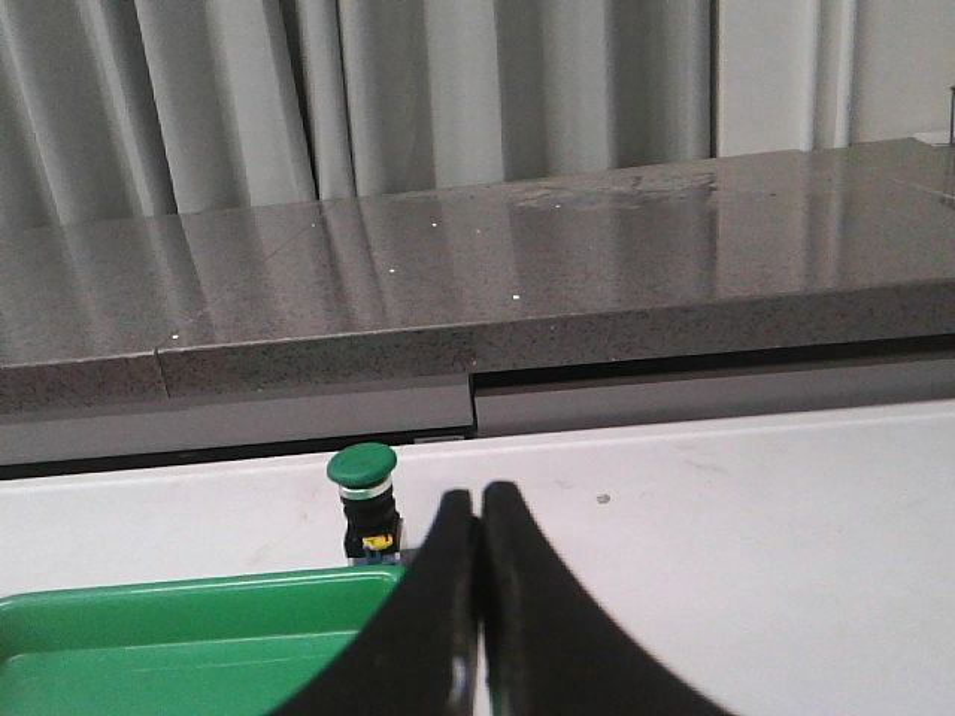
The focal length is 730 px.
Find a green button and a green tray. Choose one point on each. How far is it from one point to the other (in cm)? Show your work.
Green button: pixel (366, 503), depth ≈ 39.5 cm
Green tray: pixel (196, 609), depth ≈ 39.3 cm
Offset across the image ≈ 10.5 cm
Depth offset = 39.5 - 39.3 = 0.2 cm
Straight-line distance = √(offset across the image² + depth offset²) = √(10.5² + 0.2²) = 10.5 cm
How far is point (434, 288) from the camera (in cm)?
62.1
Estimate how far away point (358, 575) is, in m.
0.39
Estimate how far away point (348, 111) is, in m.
1.10
